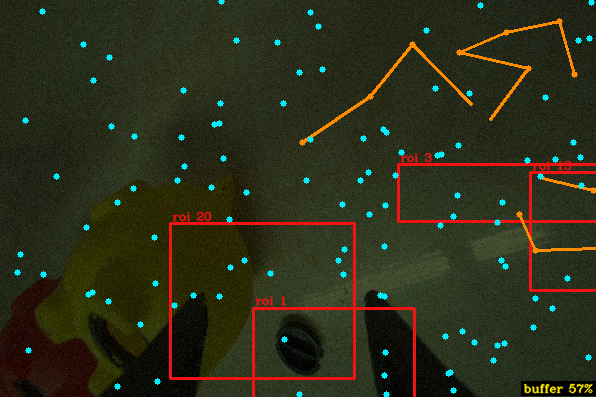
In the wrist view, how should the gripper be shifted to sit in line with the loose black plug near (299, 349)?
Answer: 0.011 meters right, then 0.116 meters down
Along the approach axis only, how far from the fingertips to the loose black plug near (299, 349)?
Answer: 0.051 meters
